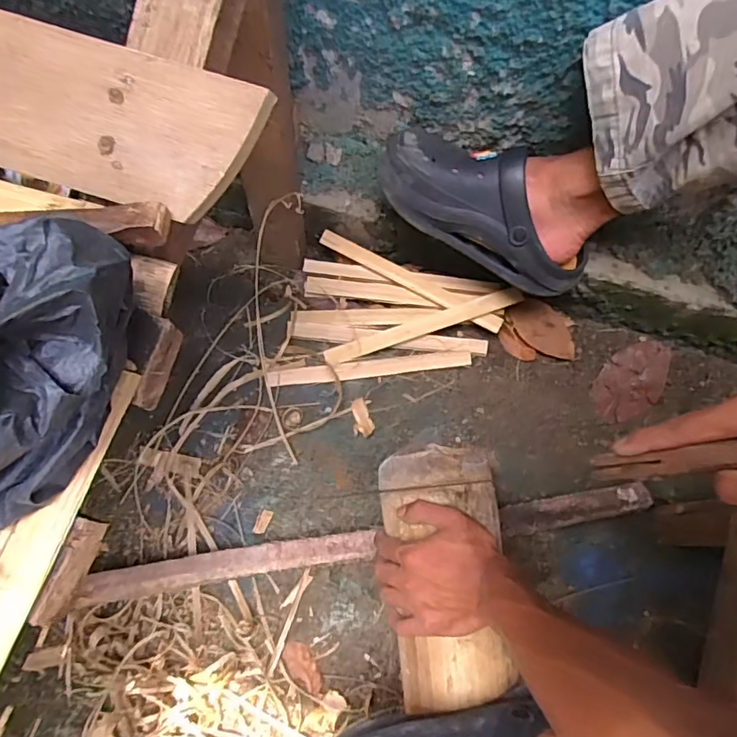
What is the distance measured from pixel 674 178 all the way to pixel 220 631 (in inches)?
26.61

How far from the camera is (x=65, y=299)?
277 millimetres

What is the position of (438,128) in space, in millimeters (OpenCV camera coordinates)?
(84, -287, 619)

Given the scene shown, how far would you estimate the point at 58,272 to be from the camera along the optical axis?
0.280 m

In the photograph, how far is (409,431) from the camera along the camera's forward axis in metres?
0.692

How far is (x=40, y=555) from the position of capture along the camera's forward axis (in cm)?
31.9

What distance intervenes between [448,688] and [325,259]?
550 millimetres

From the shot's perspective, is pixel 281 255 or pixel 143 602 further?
pixel 281 255

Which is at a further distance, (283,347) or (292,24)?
(283,347)

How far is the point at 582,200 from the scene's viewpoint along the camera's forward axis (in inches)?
21.56

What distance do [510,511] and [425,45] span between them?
520 mm

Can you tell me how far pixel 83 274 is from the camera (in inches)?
11.10

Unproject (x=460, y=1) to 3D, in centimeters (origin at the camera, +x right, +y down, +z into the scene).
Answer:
(8.4, -33.6, 47.3)

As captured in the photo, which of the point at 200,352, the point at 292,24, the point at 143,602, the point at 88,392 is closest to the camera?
the point at 88,392

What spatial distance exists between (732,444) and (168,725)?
1.978 feet

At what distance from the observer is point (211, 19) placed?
35.1 cm

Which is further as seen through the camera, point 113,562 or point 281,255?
point 281,255

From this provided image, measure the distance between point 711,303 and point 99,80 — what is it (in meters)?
0.701

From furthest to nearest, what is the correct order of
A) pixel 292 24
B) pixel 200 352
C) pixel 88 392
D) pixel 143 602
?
pixel 200 352 > pixel 143 602 > pixel 292 24 > pixel 88 392

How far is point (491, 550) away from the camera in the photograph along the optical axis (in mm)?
472

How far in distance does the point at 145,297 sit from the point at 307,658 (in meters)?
0.456

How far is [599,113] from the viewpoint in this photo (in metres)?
0.464

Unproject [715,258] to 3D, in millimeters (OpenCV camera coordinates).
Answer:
(441, -140, 659)
